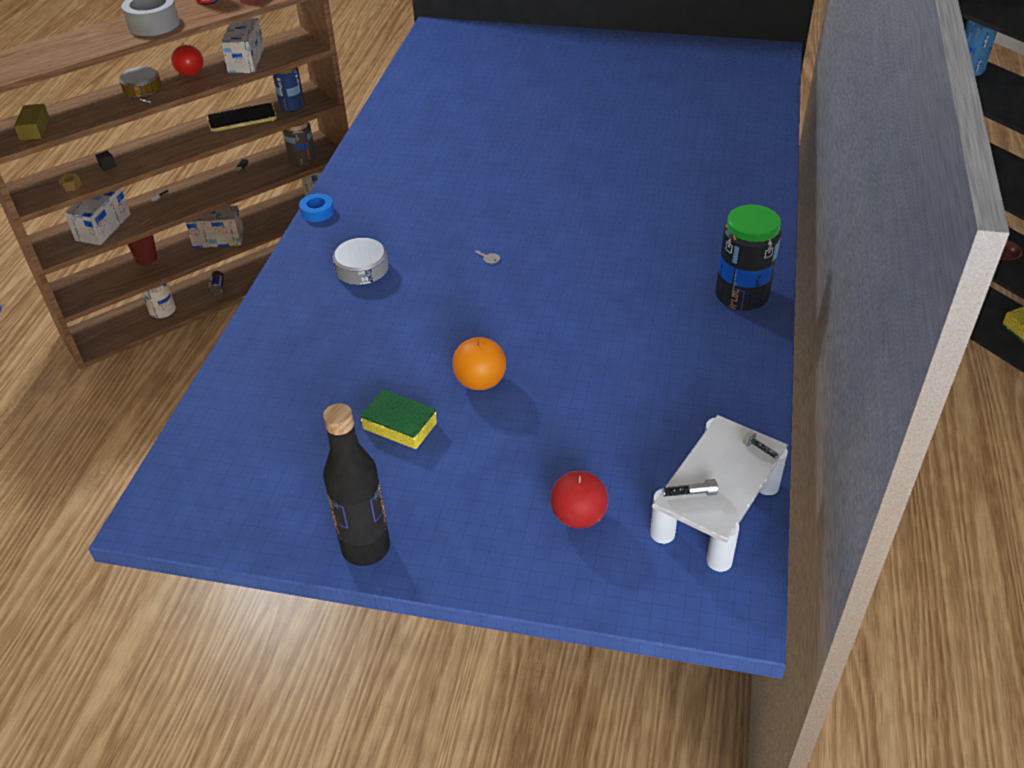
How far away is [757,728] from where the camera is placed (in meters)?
1.642

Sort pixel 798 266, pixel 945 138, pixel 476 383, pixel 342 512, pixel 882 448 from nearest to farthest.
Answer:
1. pixel 945 138
2. pixel 882 448
3. pixel 342 512
4. pixel 476 383
5. pixel 798 266

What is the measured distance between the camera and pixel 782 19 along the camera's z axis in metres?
2.120

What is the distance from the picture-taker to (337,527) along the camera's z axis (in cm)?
118.7

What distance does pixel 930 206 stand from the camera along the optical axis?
0.847 meters

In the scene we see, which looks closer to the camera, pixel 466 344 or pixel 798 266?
pixel 466 344

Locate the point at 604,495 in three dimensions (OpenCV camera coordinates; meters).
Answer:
(0.111, 0.134, 1.227)

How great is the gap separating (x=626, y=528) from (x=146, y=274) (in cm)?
166.0

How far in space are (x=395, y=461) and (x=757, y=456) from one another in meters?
0.461

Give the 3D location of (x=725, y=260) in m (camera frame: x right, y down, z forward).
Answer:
(0.311, -0.180, 1.492)

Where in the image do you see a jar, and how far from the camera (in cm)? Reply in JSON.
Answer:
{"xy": [748, 257], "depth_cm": 146.0}

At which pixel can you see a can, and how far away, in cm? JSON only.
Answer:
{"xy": [360, 261], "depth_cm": 159.2}

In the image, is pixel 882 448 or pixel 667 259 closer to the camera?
pixel 882 448

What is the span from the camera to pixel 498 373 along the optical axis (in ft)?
4.585

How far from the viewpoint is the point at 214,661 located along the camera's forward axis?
1891 millimetres

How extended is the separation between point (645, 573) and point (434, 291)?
0.601 metres

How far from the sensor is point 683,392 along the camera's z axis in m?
1.416

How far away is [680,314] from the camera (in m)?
1.534

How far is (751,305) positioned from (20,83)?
4.900 feet
